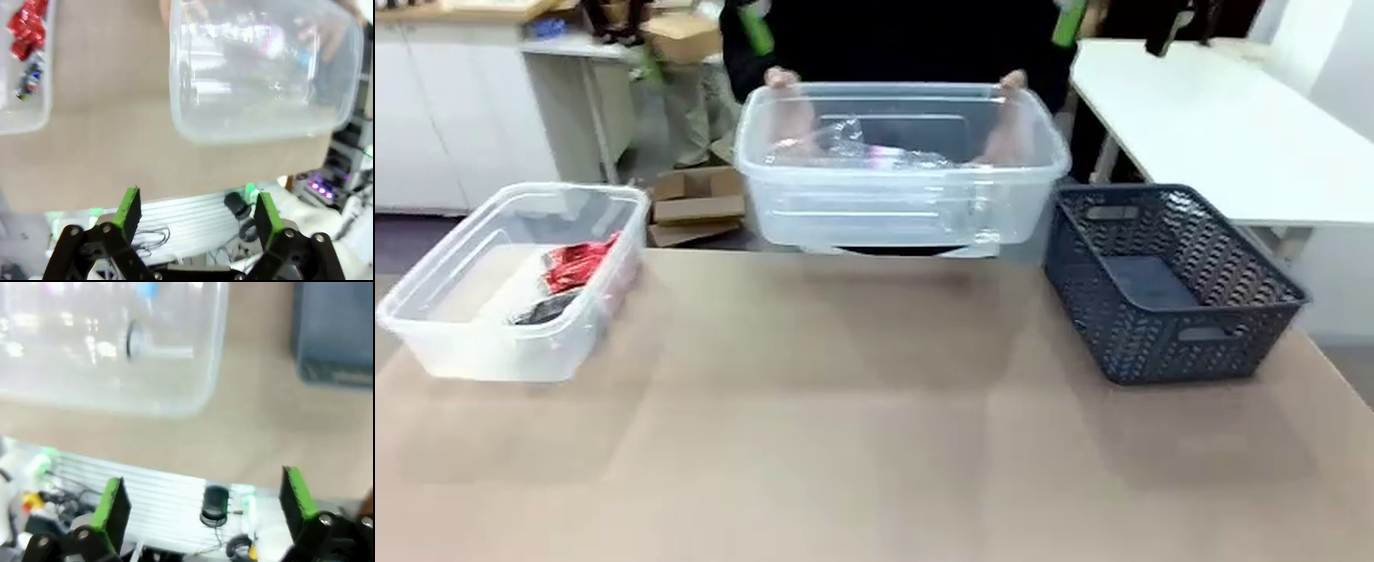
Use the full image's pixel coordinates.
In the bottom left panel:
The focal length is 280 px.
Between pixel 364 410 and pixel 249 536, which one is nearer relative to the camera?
pixel 364 410

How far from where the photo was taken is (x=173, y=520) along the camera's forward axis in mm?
912

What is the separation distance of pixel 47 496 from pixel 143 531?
1.255ft

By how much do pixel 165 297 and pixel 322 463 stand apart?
47.3 centimetres

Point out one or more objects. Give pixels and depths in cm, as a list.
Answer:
- blue basket [357,300]: 40.4 cm

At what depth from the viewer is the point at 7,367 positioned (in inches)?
22.89

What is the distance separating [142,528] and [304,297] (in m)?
0.893

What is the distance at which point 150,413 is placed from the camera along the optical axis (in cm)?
57.5

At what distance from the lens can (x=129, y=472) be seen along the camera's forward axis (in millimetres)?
848

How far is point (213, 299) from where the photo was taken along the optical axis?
451mm

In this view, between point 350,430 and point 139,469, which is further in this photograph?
point 139,469

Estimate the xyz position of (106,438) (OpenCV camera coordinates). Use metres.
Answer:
(-0.183, 0.039, 0.625)

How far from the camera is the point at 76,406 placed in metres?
0.595

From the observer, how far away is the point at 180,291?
1.486 feet

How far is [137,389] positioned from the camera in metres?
0.557

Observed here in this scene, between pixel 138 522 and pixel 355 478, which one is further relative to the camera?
pixel 138 522

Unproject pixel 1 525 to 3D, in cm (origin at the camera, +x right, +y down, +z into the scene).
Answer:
(-49.5, 27.8, 59.8)

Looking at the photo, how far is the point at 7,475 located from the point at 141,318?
603 millimetres
